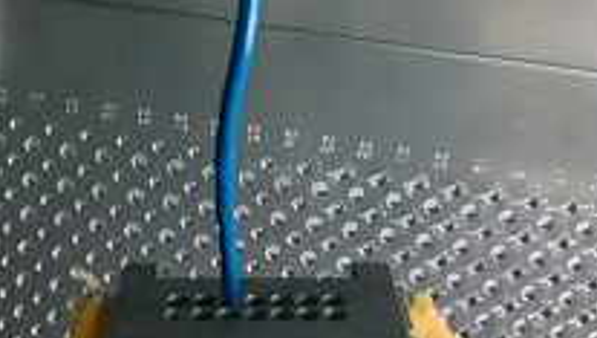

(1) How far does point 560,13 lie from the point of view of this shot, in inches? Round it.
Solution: 17
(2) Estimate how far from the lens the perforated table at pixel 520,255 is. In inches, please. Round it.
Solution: 19
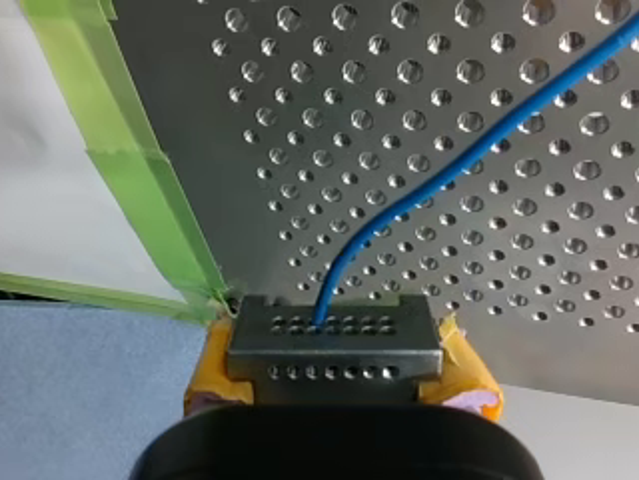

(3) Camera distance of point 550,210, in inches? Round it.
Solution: 9
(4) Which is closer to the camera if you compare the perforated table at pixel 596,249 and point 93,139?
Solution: perforated table at pixel 596,249
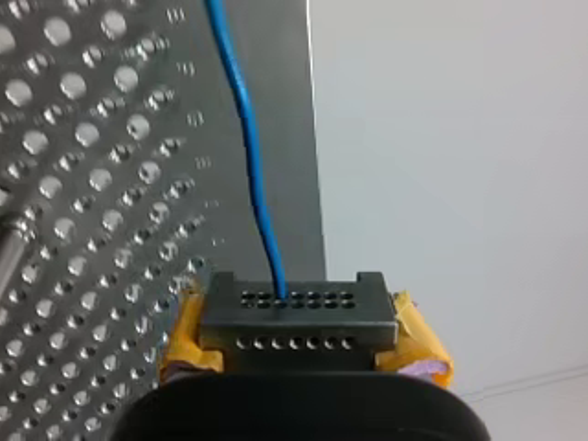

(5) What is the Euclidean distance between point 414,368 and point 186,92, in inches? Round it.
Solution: 6
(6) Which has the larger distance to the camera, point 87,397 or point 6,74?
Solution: point 87,397
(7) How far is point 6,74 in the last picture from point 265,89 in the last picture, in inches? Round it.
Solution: 4
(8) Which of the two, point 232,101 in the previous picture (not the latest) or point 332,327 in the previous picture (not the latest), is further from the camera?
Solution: point 232,101 in the previous picture (not the latest)
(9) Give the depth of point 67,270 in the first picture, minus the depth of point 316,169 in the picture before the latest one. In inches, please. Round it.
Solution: 9
